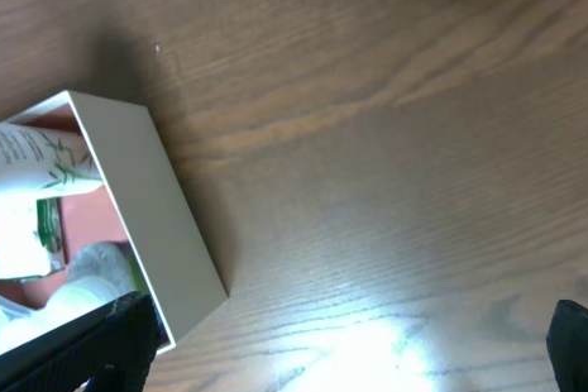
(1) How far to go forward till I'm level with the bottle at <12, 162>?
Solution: 16.3 centimetres
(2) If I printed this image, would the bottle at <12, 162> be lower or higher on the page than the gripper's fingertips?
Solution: higher
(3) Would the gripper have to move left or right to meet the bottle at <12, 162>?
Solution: left
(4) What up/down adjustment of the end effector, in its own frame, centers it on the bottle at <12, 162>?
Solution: 2.4 centimetres down
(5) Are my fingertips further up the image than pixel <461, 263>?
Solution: no
